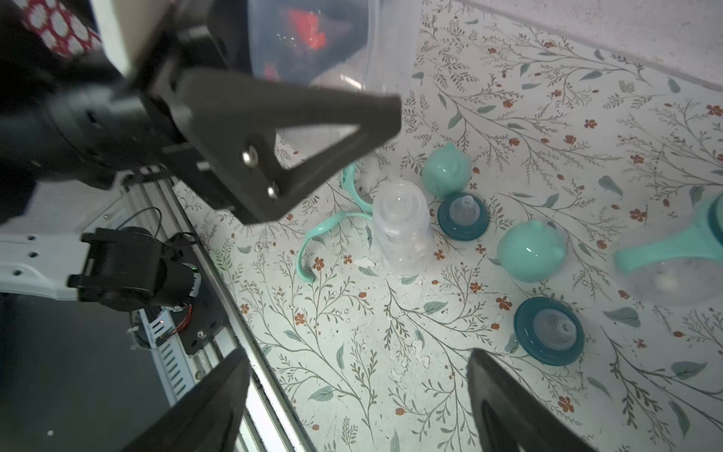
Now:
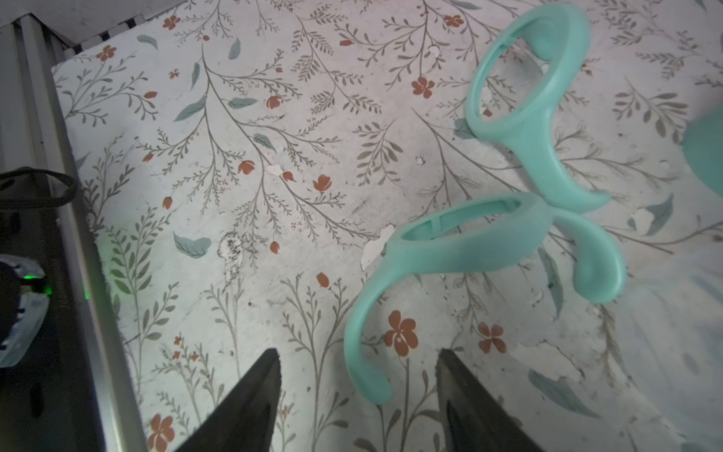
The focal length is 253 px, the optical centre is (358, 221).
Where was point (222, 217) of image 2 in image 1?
[254, 237]
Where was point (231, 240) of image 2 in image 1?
[258, 244]
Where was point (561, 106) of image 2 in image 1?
[380, 167]
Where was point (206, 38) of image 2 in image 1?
hidden
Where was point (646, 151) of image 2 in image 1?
[409, 181]
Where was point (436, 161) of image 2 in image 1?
[331, 200]
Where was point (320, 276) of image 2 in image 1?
[291, 251]
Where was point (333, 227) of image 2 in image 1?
[294, 233]
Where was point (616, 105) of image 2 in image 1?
[401, 163]
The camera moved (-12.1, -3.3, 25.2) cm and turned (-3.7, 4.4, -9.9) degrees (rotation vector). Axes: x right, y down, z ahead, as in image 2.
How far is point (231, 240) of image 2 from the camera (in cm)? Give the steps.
Match in image 1: (258, 244)
Lens distortion: small
Corrected for the turn = (258, 244) rotated by (3.7, -4.4, 9.9) degrees = (234, 208)
Parallax in y = 208 - 240 = -32 px
Pixels from centre = 208 - 221 = -13 px
Depth = (focal length · move down - pixels from centre · move ahead) / parallax = (253 · (-3.3) - (-13) · 25.2) / (-32) = (-834.9 - (-327.6)) / (-32) = -507.3 / (-32) = 15.9 cm
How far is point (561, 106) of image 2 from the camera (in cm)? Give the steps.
Match in image 1: (380, 167)
Lens distortion: small, but non-square pixels can throw off triangulation
Depth ≈ 17.7 cm
